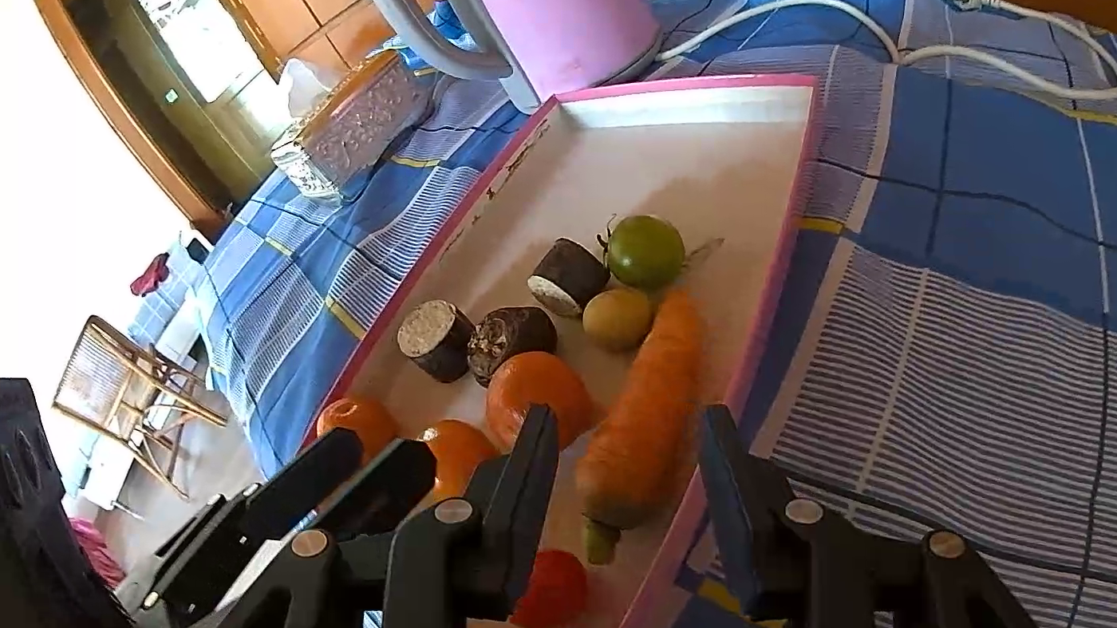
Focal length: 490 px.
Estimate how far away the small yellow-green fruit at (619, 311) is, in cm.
19.5
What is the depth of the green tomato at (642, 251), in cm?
21.1
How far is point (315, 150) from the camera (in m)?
0.412
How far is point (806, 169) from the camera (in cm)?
21.2
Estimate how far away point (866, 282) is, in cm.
18.8
